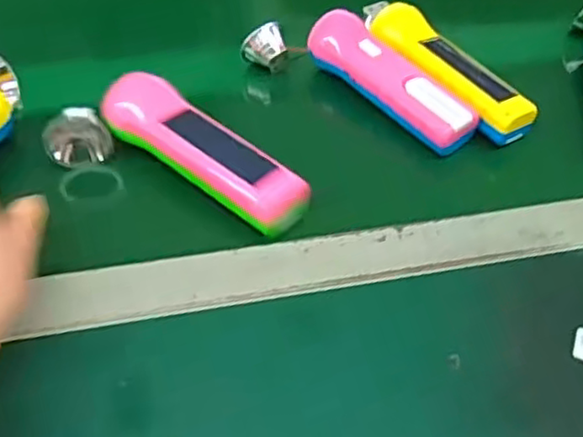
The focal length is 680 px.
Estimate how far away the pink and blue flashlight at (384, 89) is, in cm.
54.8
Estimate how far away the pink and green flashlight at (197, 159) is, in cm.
47.1
